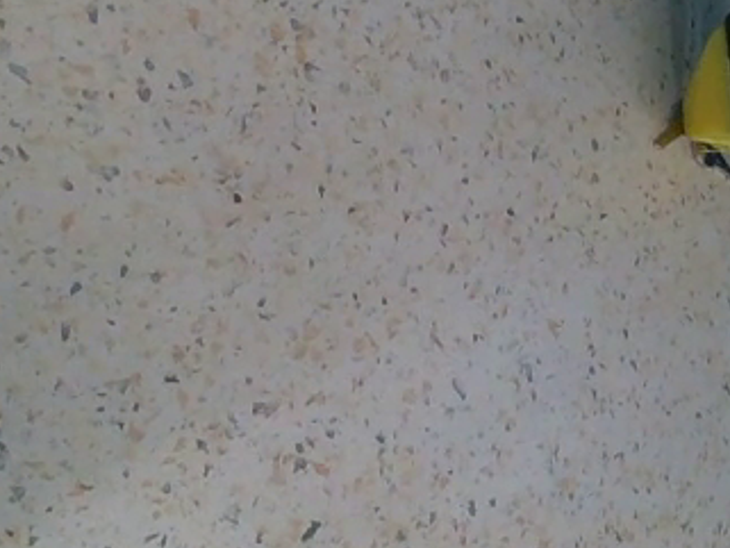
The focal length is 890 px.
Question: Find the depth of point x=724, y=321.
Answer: The depth is 30.4 cm.

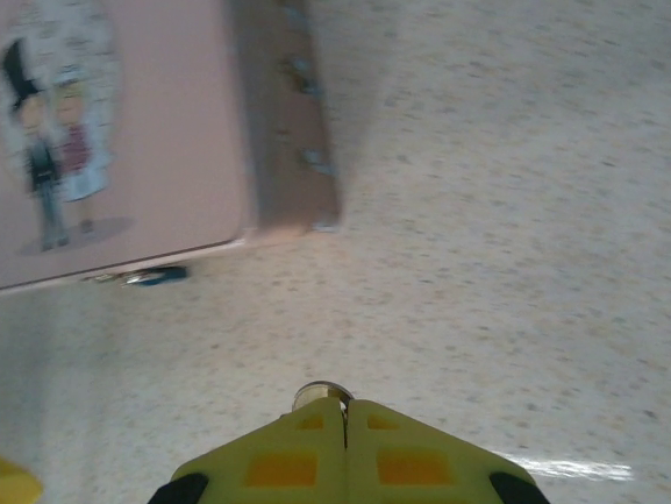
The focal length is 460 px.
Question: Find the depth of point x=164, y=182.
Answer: The depth is 21.4 cm.

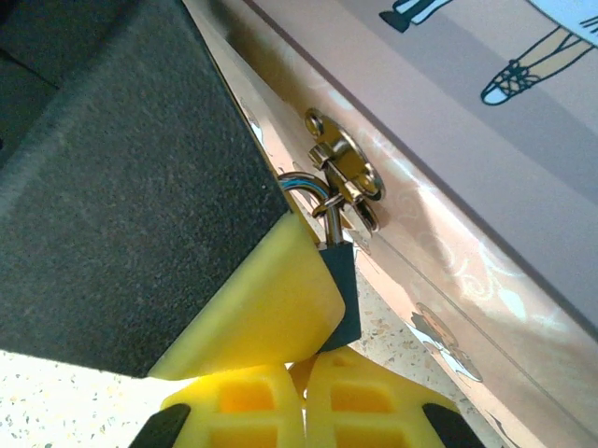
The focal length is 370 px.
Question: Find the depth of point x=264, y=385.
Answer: The depth is 7.2 cm.

